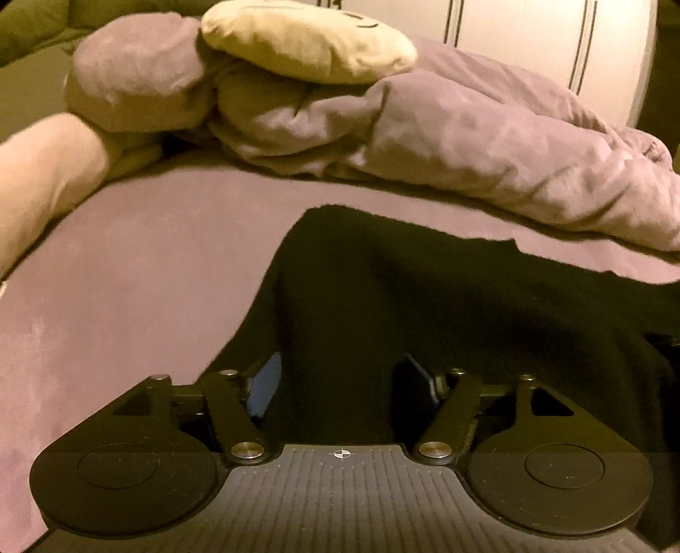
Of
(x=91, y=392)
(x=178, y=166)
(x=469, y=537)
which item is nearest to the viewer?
(x=469, y=537)

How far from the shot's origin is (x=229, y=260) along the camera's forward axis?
0.858ft

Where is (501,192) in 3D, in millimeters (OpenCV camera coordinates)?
(195, -109, 341)

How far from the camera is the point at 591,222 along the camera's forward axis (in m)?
0.338

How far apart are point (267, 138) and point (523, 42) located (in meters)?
1.848

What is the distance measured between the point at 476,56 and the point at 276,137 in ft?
1.756

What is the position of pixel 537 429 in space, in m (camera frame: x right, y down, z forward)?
(0.048, 0.036, 0.061)

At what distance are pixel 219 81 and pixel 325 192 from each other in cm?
21.3

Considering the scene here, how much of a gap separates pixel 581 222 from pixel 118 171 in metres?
0.661

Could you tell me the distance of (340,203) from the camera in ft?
1.139

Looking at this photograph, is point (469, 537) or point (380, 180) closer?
point (469, 537)

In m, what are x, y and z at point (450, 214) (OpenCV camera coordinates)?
(0.127, -0.077, 0.347)

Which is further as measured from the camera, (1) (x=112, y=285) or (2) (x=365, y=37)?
(2) (x=365, y=37)

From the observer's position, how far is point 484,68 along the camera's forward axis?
51.9cm

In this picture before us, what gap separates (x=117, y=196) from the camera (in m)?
0.330

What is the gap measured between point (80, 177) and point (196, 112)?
7.06 inches

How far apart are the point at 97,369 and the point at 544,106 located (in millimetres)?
830

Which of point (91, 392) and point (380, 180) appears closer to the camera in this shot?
point (91, 392)

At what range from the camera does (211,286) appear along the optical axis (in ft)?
0.779

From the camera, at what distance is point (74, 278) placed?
223 mm

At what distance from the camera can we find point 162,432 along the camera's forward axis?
0.061 m

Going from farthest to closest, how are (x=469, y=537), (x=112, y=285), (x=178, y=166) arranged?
1. (x=178, y=166)
2. (x=112, y=285)
3. (x=469, y=537)

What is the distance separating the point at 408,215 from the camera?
33.7cm
